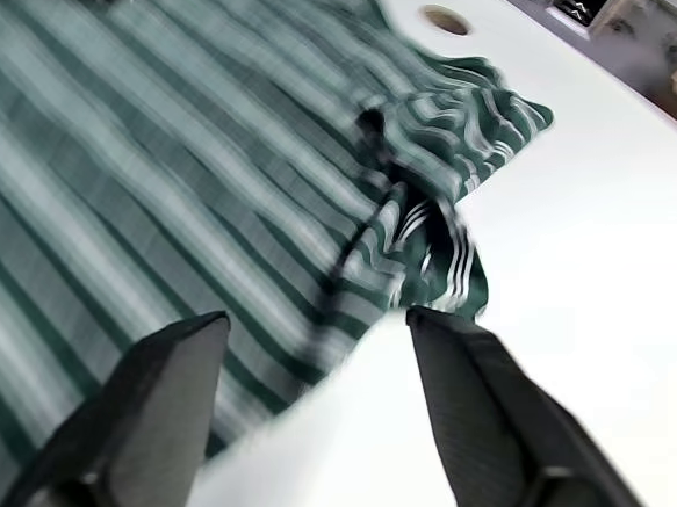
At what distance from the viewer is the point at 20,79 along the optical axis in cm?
18.8

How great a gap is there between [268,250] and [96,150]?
99 mm

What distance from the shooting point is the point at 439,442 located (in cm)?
8.0

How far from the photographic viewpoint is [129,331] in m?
0.135

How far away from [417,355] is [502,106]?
0.867ft

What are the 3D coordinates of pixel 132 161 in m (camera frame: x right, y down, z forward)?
(-0.103, -0.046, 0.178)

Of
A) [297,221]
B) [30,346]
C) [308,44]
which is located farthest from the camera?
[308,44]

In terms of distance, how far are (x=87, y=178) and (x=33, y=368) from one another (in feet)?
0.294

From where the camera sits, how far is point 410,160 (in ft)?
0.724

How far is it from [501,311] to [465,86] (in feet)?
0.632

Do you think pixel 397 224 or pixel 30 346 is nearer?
pixel 30 346

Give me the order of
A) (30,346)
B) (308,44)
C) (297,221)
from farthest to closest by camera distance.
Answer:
1. (308,44)
2. (297,221)
3. (30,346)

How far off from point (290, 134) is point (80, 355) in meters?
0.161

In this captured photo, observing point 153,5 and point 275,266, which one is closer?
point 275,266

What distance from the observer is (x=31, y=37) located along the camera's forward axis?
206 millimetres

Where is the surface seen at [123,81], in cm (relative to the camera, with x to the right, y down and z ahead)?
(-12.4, -9.9, 20.8)

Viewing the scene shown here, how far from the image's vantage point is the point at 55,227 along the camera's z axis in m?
0.150

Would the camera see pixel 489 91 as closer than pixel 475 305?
No

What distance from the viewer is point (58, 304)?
0.439ft

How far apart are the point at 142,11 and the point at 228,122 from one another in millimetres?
114

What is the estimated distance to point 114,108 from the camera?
19.5 cm

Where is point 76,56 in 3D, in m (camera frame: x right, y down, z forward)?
(-0.152, -0.115, 0.208)

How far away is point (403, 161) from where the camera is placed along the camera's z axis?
220 mm
